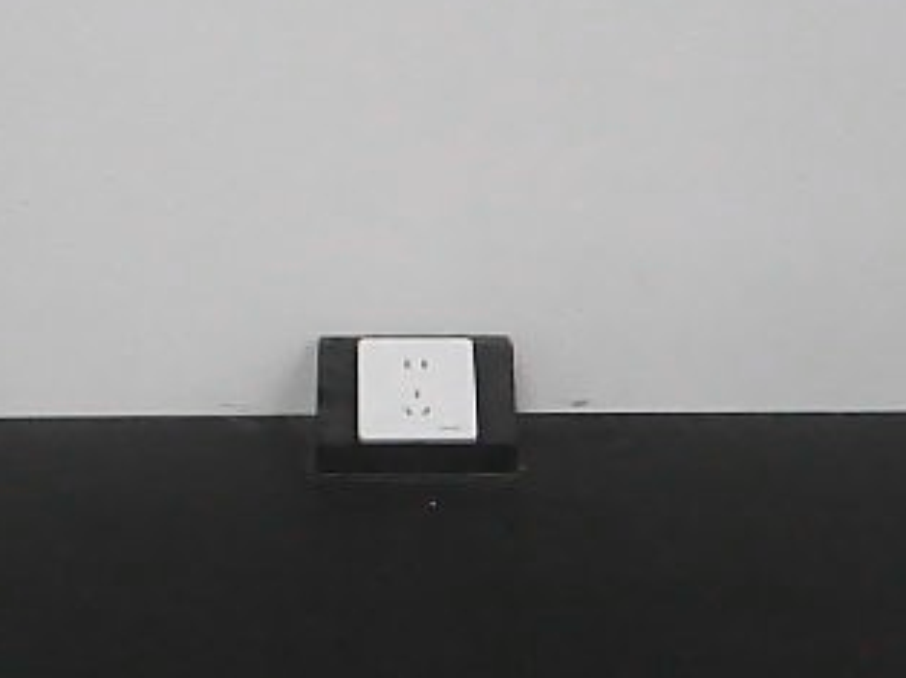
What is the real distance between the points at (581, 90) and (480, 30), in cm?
8.4
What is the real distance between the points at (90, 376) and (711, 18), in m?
0.53
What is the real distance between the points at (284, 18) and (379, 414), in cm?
28.6
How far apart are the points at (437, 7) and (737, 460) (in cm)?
39.5
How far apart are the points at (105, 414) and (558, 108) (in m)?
0.41
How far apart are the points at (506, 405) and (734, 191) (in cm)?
22.7
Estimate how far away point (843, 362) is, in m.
1.10
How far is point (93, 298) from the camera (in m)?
1.06
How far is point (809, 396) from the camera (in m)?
1.10
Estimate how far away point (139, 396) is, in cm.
109.5
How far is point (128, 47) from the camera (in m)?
0.98
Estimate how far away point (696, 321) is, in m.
1.07
